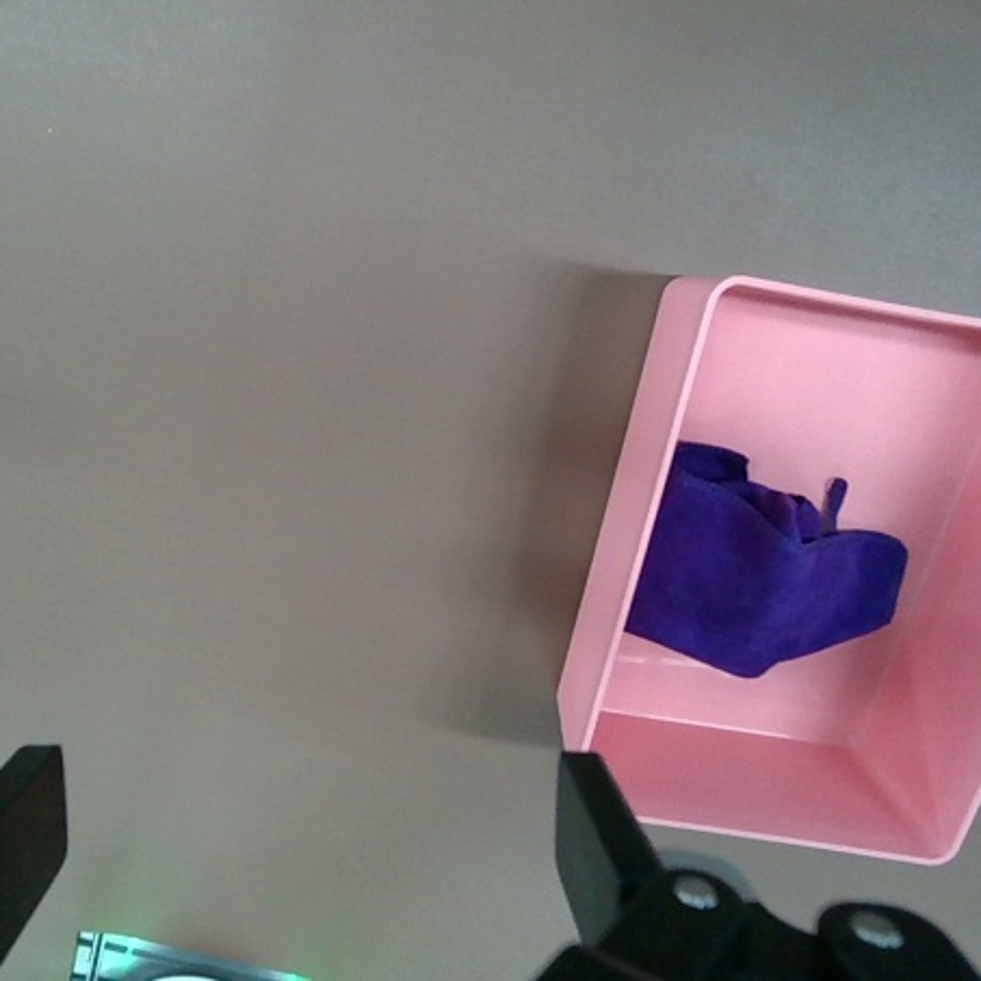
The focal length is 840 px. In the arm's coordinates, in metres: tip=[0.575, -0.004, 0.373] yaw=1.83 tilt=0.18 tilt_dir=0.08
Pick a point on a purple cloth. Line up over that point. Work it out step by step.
Purple cloth: at (752, 585)
Where the gripper would land: (371, 389)
Offset right in the picture: about 0.234 m
Offset up in the picture: about -0.116 m
Picture right, in the arm's axes = (cos(yaw), sin(yaw)) = (cos(1.83), sin(1.83)) = (-0.256, 0.967)
Picture up, in the arm's axes = (-sin(yaw), cos(yaw)) = (-0.967, -0.256)
Move = offset right * picture right + offset up * picture up = 0.234 * (-0.256, 0.967) + (-0.116) * (-0.967, -0.256) = (0.052, 0.256) m
Target = tip + move = (0.575, -0.004) + (0.052, 0.256) = (0.627, 0.252) m
Distance to move = sqrt(0.052^2 + 0.256^2) = 0.261 m
Lined up already (within 0.02 m)? 0.261 >= 0.02, so no
